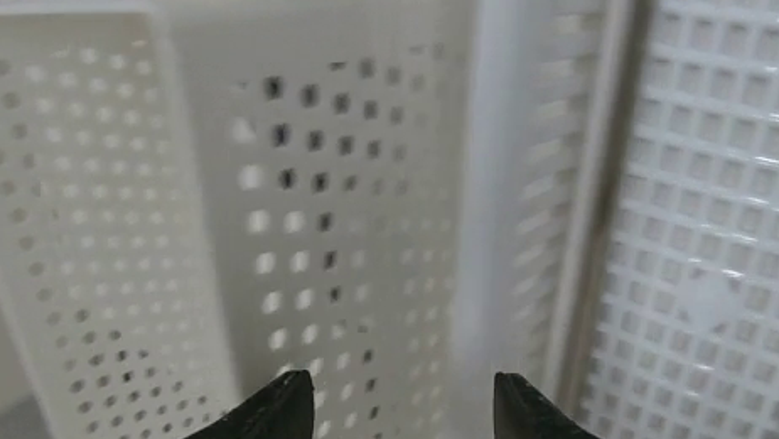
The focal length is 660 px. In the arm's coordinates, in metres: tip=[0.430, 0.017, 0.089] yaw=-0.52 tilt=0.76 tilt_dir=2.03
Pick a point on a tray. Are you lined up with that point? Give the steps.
Tray: pixel (754, 238)
Spot straight below the gripper: (479, 329)
Offset right in the image ≈ 0.053 m
Offset up in the image ≈ 0.027 m
Image right, in the arm's axes = (cos(yaw), sin(yaw)) = (cos(-0.52), sin(-0.52)) = (0.868, -0.497)
Image up, in the arm's axes = (-sin(yaw), cos(yaw)) = (0.497, 0.868)
Move = offset right × image right + offset up × image up = 0.053 × (0.868, -0.497) + 0.027 × (0.497, 0.868) = (0.059, -0.003) m
Target = tip + move = (0.430, 0.017) + (0.059, -0.003) = (0.489, 0.014) m
Distance to move = √(0.059² + (-0.003)²) = 0.059 m
Lined up (within 0.02 m)? 0.059 ≥ 0.02, so no
